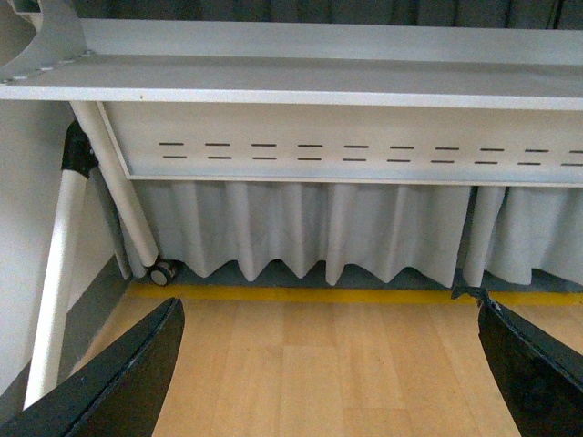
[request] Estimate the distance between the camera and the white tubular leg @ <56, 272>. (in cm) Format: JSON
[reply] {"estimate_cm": 58.3}
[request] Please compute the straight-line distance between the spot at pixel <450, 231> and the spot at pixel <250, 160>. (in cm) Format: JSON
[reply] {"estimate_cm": 47.5}
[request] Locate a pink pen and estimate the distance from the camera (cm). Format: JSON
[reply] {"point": null, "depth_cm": null}
